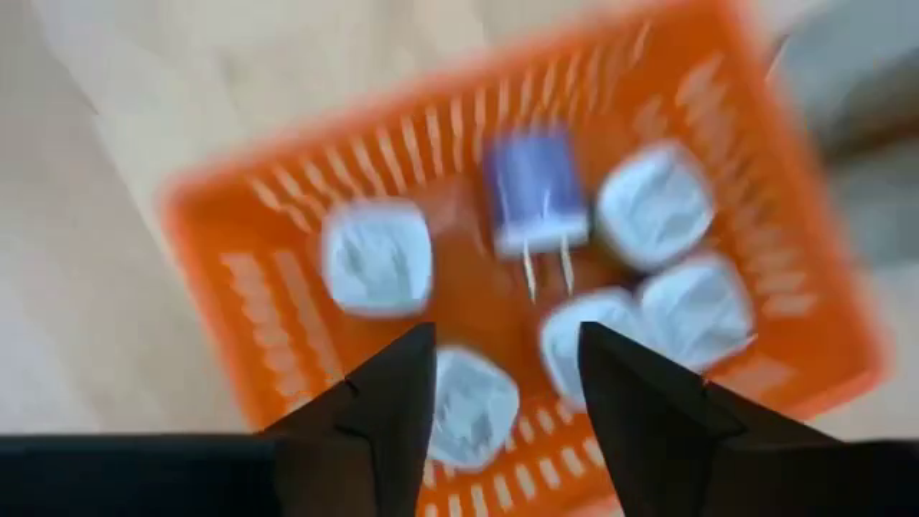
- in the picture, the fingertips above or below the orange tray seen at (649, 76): Below.
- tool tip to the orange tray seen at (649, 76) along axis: 61 millimeters.
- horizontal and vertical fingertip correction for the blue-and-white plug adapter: Right: 13 millimeters; up: 19 millimeters.
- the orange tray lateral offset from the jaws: Right: 49 millimeters.
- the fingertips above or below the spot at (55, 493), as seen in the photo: Above.
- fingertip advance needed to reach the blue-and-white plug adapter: 38 millimeters.
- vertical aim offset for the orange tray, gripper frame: Up: 58 millimeters.
